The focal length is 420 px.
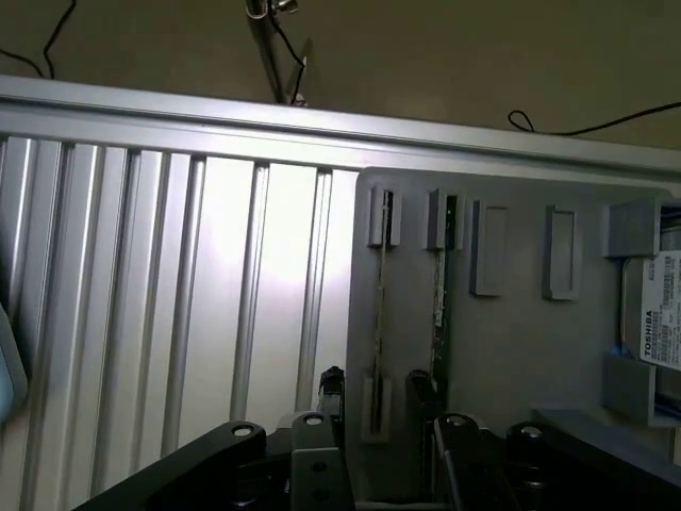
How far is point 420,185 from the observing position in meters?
0.257

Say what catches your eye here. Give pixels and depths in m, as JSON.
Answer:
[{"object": "ram", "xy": [380, 309], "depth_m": 0.248}]

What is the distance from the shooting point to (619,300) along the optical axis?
0.260 m

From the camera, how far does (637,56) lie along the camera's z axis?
114.6cm

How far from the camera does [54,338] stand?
25.0 centimetres

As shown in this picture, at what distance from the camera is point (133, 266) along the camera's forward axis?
10.02 inches

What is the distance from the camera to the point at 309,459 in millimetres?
87

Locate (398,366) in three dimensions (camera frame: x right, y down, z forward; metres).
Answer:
(0.035, 0.063, 0.249)

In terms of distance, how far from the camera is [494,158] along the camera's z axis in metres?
0.273

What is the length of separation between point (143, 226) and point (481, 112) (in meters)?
1.064

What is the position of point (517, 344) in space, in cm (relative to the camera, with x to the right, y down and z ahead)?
(10.9, 5.1, 25.5)

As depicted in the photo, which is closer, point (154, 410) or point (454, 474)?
point (454, 474)

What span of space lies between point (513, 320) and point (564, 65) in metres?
1.166

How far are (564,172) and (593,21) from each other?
3.925ft

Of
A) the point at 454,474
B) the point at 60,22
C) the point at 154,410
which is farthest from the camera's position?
the point at 60,22

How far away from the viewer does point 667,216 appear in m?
0.226

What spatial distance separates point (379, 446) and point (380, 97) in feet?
3.343
